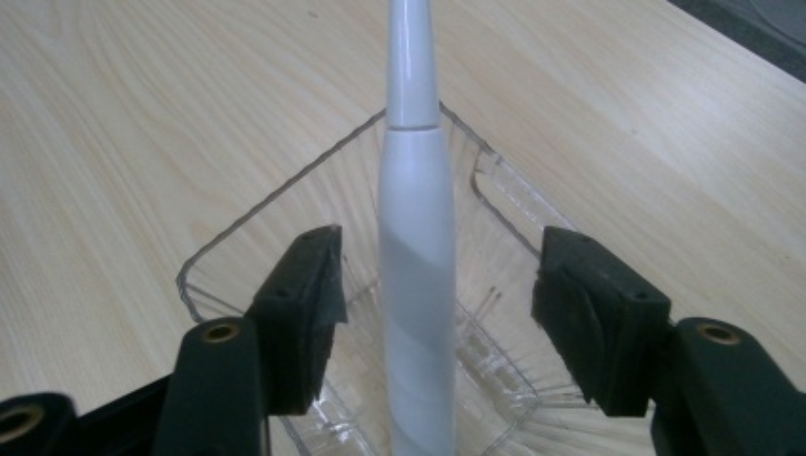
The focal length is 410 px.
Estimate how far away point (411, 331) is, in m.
0.122
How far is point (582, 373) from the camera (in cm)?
8.1
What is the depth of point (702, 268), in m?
0.218
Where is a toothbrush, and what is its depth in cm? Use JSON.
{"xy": [415, 187], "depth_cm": 11.2}
